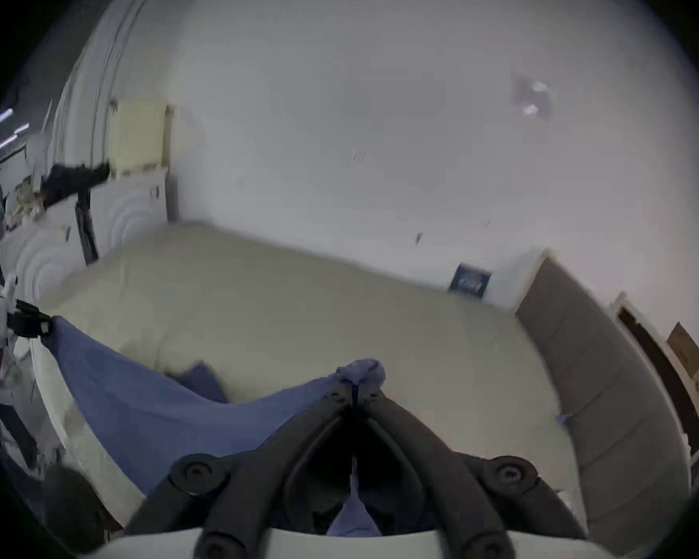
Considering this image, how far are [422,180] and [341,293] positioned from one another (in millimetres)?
567

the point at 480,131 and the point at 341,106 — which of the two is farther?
the point at 341,106

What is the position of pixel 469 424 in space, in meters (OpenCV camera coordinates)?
(0.275, 0.336, 0.400)

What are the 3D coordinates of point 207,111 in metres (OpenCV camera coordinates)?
(-0.883, -1.036, 0.954)

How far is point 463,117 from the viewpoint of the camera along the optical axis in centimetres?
67.0

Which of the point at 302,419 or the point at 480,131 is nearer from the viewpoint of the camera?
the point at 302,419

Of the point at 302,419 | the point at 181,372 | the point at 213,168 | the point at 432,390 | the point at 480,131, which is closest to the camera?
the point at 302,419

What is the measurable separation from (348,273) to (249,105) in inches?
41.16

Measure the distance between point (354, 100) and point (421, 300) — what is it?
2.935 ft

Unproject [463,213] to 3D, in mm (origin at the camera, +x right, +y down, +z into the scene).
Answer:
(478, -282, 845)

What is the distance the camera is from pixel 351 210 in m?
0.997

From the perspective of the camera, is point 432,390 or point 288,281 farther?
point 288,281

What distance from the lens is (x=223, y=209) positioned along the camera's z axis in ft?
4.006

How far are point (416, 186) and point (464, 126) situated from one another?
33.6cm

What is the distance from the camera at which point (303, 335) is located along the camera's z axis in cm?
59.3

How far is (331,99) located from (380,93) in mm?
218

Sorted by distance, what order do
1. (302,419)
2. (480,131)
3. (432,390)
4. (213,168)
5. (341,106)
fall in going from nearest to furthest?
1. (302,419)
2. (432,390)
3. (480,131)
4. (341,106)
5. (213,168)

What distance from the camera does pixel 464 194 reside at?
2.662 ft

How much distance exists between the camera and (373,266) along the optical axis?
3.534 ft

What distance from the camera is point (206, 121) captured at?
98.8cm

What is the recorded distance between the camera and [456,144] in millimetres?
734

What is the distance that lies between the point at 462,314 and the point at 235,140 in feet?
4.702

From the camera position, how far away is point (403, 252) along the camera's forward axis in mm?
1005
